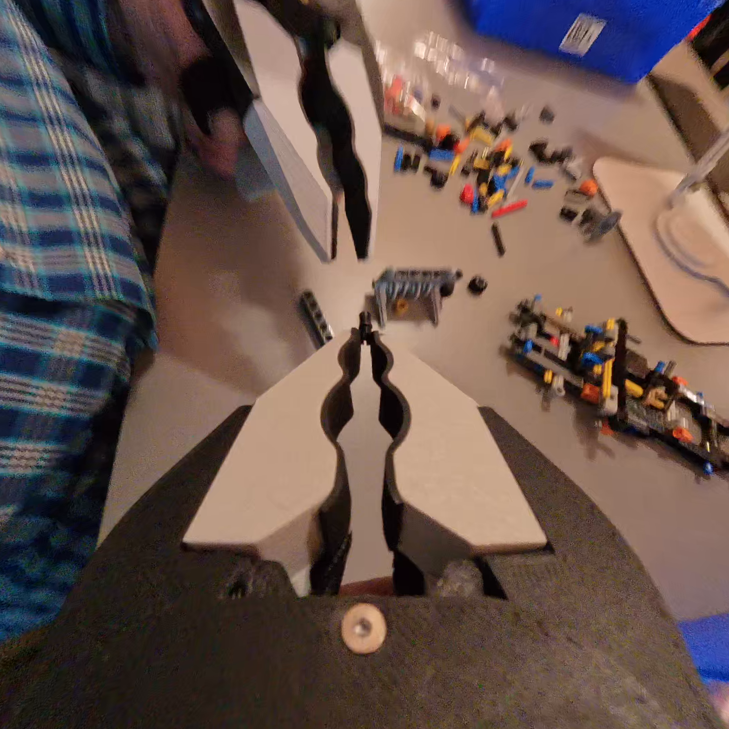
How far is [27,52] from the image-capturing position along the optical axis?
168mm

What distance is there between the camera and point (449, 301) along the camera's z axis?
273 millimetres

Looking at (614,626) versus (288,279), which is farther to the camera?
(288,279)

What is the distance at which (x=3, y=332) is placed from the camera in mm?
122

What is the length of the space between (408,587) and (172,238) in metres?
0.24

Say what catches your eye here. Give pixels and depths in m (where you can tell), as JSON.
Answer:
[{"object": "black holed beam", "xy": [316, 314], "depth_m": 0.230}, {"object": "blue bin", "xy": [588, 5], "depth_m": 0.438}, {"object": "grey sub-assembly", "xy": [409, 295], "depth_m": 0.257}, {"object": "small black pin", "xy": [365, 324]}]

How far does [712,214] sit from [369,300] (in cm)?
45.0

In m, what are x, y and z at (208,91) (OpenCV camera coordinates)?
(-0.072, -0.125, 0.174)

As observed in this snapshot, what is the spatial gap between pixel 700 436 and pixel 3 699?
106.6cm

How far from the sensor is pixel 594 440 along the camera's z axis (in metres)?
0.26

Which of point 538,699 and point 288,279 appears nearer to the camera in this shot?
point 538,699

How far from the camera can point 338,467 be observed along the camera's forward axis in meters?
0.08

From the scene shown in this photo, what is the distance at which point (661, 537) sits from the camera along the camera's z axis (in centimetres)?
24.1

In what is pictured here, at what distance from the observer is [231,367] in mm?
208

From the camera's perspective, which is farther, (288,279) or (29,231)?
(288,279)

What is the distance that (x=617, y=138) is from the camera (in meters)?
0.45

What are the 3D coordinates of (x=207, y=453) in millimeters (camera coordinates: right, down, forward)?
(-34, 19, 81)

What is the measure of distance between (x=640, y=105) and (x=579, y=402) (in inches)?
19.75
